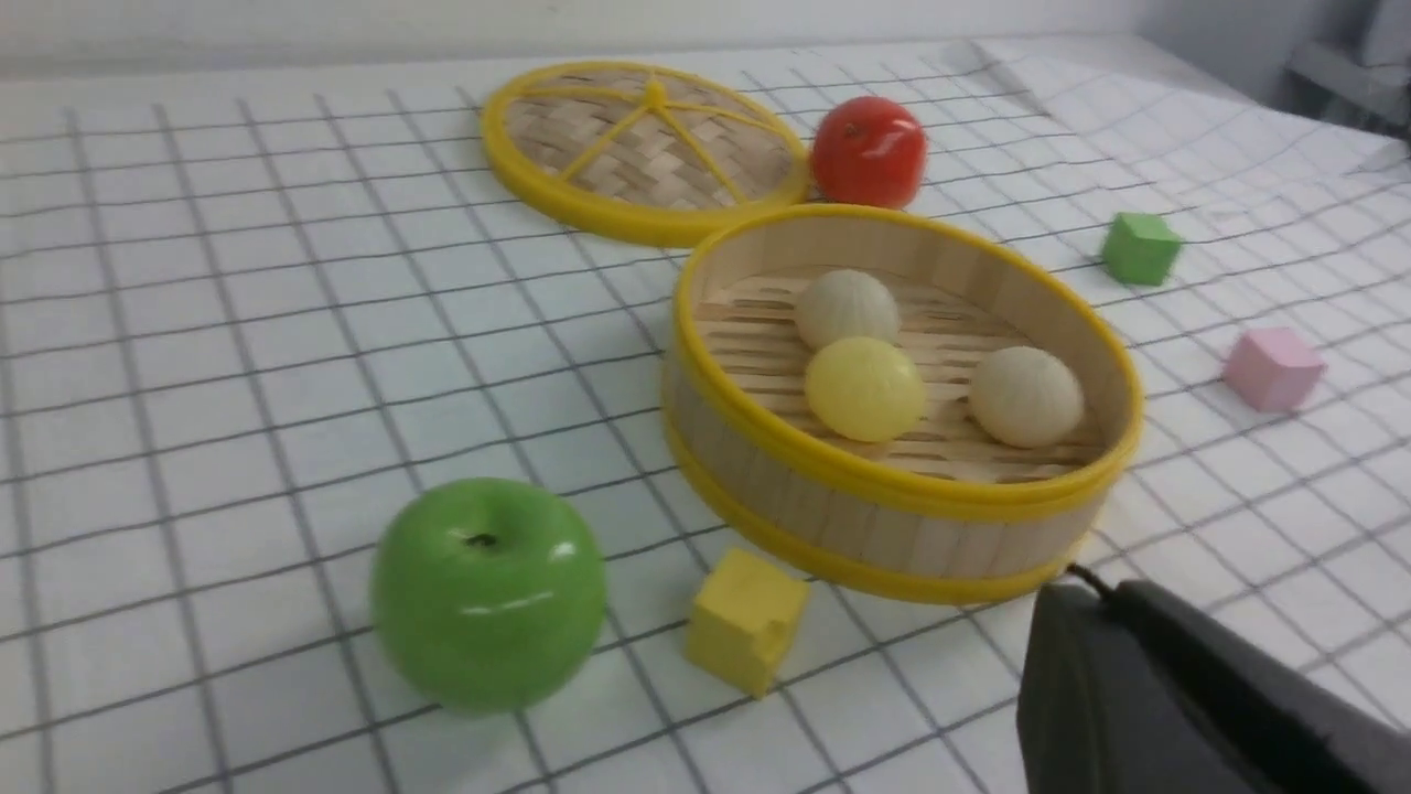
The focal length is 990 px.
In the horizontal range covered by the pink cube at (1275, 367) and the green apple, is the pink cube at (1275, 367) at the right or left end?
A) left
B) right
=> B
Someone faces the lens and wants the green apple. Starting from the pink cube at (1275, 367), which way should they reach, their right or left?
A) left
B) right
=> B
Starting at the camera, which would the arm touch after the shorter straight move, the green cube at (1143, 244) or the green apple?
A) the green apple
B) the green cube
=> A
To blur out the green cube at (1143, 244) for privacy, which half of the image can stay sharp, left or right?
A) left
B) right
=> A
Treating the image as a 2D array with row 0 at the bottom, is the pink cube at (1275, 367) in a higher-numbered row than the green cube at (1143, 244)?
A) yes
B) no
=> B
